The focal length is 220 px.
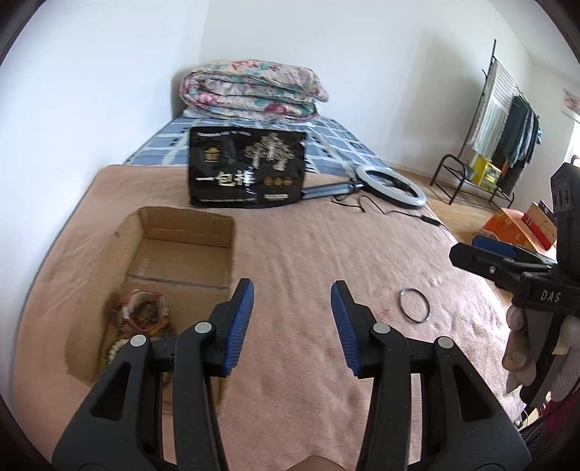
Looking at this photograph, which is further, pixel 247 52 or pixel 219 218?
pixel 247 52

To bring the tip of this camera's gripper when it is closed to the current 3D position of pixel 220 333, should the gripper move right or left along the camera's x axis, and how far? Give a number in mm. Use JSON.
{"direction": "left", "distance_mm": 26}

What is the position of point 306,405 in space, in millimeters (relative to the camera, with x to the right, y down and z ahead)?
(18, 194, 187)

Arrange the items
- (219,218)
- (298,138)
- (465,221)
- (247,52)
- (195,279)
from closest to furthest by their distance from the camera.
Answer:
(195,279) < (219,218) < (298,138) < (247,52) < (465,221)

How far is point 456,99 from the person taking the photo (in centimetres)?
144.2

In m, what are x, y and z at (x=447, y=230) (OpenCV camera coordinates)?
(0.471, 0.006, 0.554)

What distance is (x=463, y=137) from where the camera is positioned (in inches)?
68.06

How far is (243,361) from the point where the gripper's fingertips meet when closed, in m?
0.154

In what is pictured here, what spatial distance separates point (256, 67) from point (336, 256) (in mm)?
967

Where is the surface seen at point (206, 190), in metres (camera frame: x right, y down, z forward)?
(-0.156, -0.071, 0.393)

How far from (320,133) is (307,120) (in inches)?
4.18

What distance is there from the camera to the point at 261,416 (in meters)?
0.170

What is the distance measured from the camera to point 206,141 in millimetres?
365

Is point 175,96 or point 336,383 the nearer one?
point 336,383

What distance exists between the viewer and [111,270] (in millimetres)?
218

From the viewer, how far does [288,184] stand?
1.467 feet

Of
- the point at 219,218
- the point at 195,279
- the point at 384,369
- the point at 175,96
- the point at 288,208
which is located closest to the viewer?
the point at 384,369

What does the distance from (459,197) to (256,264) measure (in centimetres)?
236.0

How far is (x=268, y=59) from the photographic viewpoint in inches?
46.91

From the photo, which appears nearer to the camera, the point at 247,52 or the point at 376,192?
the point at 376,192

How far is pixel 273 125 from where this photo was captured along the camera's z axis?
100.9cm

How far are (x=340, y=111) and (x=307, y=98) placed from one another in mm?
652

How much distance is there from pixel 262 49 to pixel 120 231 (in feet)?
4.907

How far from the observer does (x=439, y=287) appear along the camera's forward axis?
14.14 inches

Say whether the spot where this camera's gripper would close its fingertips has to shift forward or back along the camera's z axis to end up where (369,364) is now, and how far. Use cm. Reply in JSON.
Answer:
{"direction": "back", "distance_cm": 6.8}

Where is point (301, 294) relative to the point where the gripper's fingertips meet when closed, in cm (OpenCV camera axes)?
(1.5, 5.8, 17.6)

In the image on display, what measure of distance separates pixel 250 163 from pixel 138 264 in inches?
10.69
